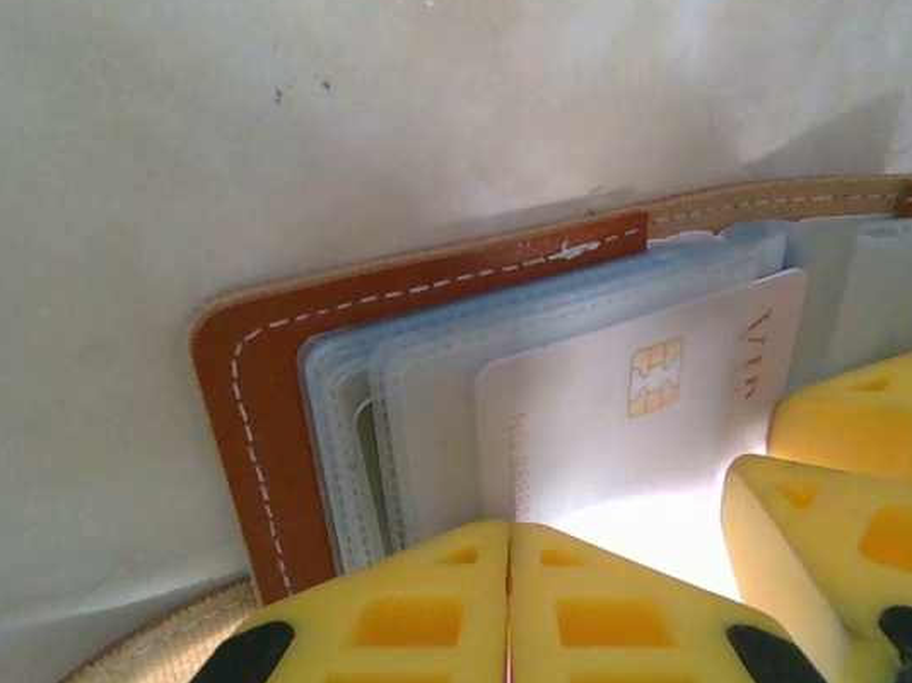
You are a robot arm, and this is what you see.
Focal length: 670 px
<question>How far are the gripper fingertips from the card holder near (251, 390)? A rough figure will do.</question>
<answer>Approximately 44 mm.</answer>
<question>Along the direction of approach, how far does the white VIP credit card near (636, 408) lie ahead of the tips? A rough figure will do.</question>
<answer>Around 11 mm to go.</answer>
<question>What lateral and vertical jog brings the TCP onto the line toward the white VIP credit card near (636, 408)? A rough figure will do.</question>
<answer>Go 18 mm right and 17 mm up.</answer>
